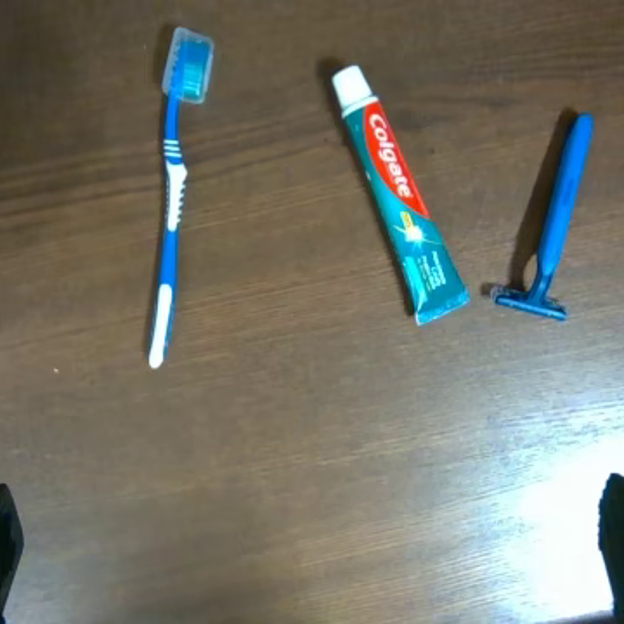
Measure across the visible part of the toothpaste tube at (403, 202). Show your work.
Actual size ~ 14.5 cm
Endpoints: (355, 66), (444, 314)
Size in pixels = sqrt((444 - 355)**2 + (314 - 66)**2) = 263 px
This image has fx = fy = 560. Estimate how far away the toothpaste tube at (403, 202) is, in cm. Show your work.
Distance = focal length * actual size / size in pixels = 560 * 14.5 / 263 = 30.9 cm
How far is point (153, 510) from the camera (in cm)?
34.4
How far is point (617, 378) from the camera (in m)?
0.329
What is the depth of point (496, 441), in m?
0.334
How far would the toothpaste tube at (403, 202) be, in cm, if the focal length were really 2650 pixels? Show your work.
Distance = focal length * actual size / size in pixels = 2650 * 14.5 / 263 = 146.1 cm
